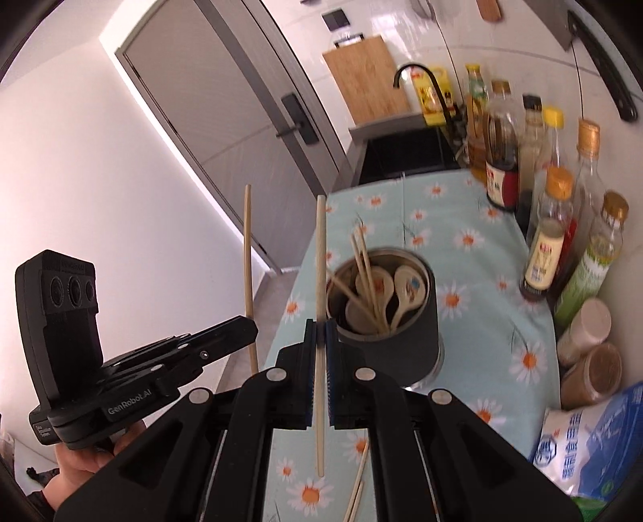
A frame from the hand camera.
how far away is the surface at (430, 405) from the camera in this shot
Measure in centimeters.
approximately 6.1 cm

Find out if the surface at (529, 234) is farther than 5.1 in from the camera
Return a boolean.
true

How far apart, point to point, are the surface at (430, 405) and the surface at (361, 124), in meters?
approximately 1.096 m

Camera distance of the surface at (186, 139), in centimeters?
approximately 118.0 cm

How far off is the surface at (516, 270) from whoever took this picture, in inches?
approximately 12.0 in

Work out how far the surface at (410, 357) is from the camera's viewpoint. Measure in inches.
approximately 8.3 in

